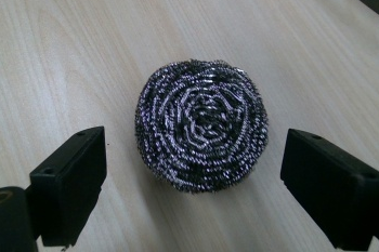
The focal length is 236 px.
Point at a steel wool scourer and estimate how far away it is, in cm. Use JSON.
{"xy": [202, 125], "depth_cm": 10.2}
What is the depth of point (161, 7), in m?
0.14
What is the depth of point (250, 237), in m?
0.12
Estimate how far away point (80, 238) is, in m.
0.13
